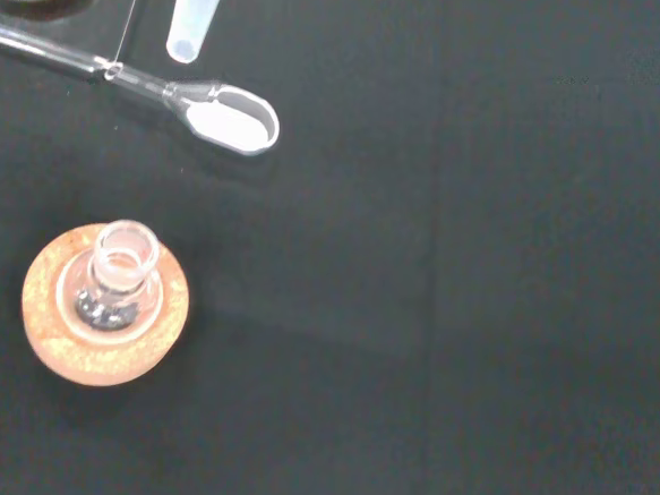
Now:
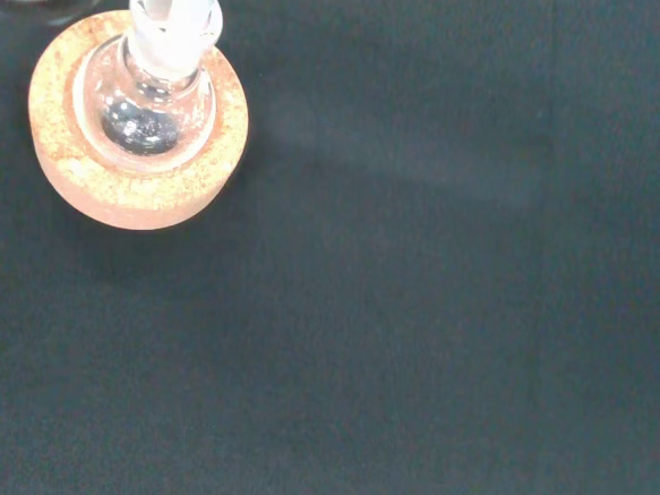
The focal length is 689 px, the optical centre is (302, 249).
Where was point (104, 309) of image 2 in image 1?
[73, 450]
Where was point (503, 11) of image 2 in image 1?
[392, 203]
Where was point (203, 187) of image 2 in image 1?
[151, 355]
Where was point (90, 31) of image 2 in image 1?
[71, 241]
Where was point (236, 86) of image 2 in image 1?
[179, 277]
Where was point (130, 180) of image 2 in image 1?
[96, 352]
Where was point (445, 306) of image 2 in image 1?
[346, 439]
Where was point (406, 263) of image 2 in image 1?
[315, 404]
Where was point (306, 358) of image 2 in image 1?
[232, 485]
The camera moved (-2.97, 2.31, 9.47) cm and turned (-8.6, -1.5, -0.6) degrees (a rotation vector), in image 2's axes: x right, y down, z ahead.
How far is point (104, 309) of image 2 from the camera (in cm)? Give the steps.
In image 1: (73, 450)
Lens distortion: small
Without the rotation = (73, 450) rotated by (8.6, 1.5, 0.6) degrees = (98, 338)
Parallax in y = 338 - 309 = 29 px
Pixels from centre = 338 - 249 = 89 px
Depth = (focal length * move down - pixels from centre * move ahead) / parallax = (689 * 2.31 - 89 * 9.47) / 29 = (1591.59 - 842.83) / 29 = 748.76 / 29 = 25.8 cm
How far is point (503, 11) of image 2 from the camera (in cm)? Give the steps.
In image 1: (392, 203)
Lens distortion: small
Without the rotation = (392, 203) rotated by (8.6, 1.5, 0.6) degrees = (414, 98)
Parallax in x = 414 - 503 = -89 px
Pixels from centre = 414 - 302 = 112 px
Depth = (focal length * move right - pixels from centre * move ahead) / parallax = (689 * (-2.97) - 112 * 9.47) / (-89) = (-2046.33 - 1060.64) / (-89) = -3106.97 / (-89) = 34.9 cm
